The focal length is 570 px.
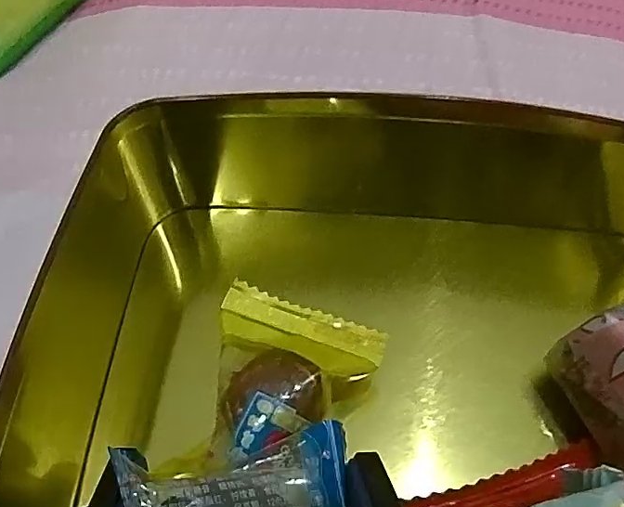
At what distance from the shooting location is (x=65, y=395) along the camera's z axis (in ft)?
0.40

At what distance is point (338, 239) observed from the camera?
0.17 m

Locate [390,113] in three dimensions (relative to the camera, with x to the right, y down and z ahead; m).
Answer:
(0.021, -0.036, 0.143)

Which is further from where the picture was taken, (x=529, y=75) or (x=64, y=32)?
(x=64, y=32)

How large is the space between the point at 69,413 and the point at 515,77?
206mm

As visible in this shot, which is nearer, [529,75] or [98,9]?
[529,75]

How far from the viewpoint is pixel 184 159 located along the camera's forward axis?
160 millimetres

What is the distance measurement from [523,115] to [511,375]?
6.9cm

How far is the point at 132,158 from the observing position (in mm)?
150

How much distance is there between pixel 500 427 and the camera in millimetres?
138

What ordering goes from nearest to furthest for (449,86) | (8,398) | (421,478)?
(8,398) < (421,478) < (449,86)

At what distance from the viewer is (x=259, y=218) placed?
0.18 metres

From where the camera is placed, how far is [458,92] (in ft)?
0.71

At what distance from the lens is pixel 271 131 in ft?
0.50

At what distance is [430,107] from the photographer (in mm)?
141

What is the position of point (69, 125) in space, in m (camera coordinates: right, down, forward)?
(-0.099, -0.055, 0.218)

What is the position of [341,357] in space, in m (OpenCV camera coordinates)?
(0.007, 0.024, 0.132)

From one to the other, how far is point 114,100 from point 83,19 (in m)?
0.09

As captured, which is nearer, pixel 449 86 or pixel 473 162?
pixel 473 162

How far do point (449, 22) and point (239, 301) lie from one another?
0.585 ft

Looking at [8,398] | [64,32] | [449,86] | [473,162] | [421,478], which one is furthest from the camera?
[64,32]

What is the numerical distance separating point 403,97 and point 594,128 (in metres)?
0.05

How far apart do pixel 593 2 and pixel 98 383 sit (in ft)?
0.96
